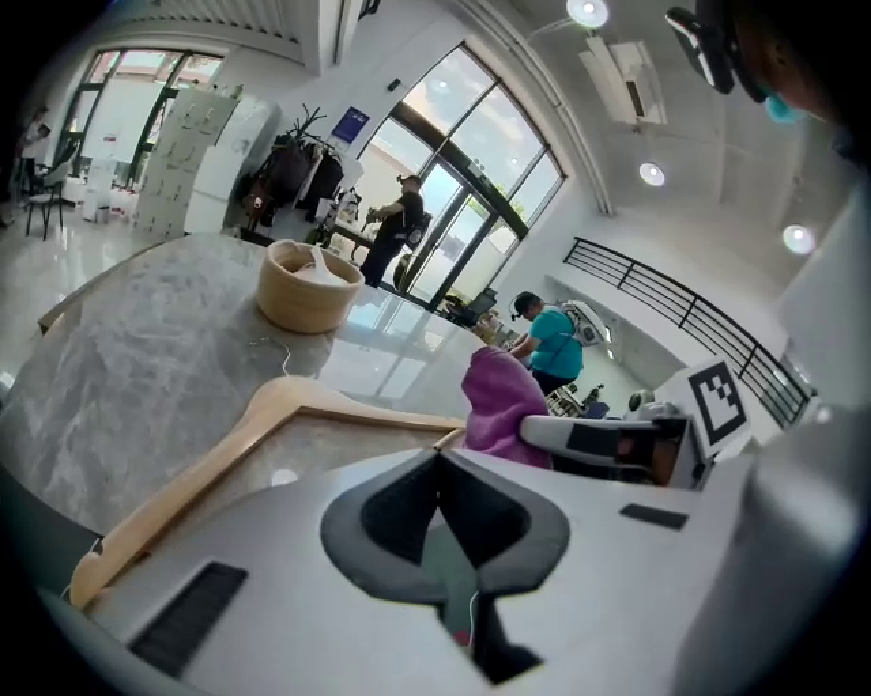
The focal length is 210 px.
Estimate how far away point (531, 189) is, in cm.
346.2
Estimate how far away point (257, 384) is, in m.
0.177
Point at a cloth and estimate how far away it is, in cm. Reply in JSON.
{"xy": [500, 390], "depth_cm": 18.4}
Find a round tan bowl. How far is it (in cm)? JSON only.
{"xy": [301, 305], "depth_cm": 24.9}
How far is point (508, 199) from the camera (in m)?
3.397
